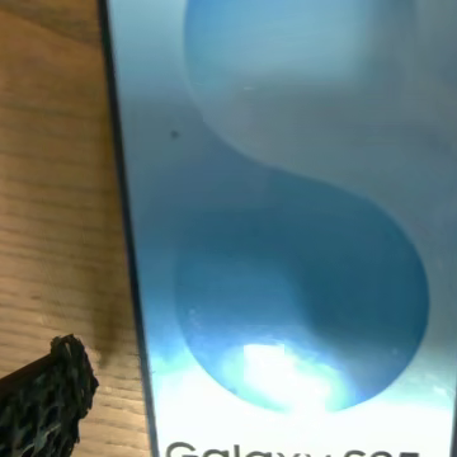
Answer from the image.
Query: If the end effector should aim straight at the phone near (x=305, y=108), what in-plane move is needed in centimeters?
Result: 0.4 cm right and 5.8 cm up in the gripper's frame.
